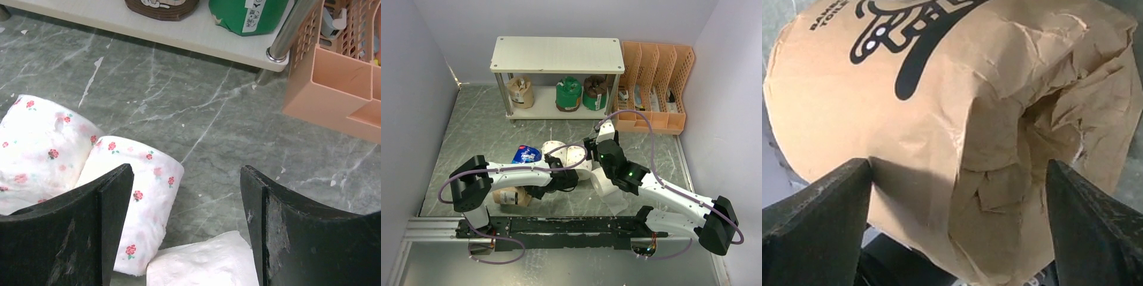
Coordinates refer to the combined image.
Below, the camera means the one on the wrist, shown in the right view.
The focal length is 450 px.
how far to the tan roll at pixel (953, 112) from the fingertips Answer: Roughly 1.4 inches.
